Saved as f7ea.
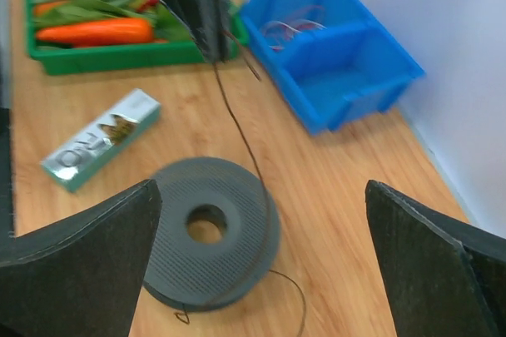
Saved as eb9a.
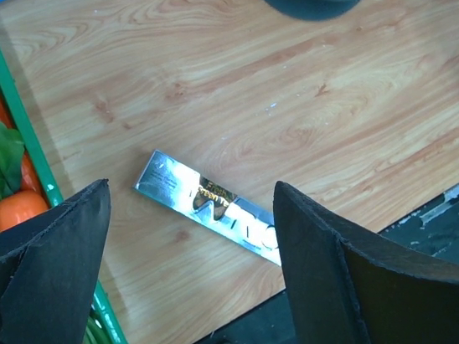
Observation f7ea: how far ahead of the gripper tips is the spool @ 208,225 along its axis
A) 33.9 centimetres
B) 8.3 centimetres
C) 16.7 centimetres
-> C
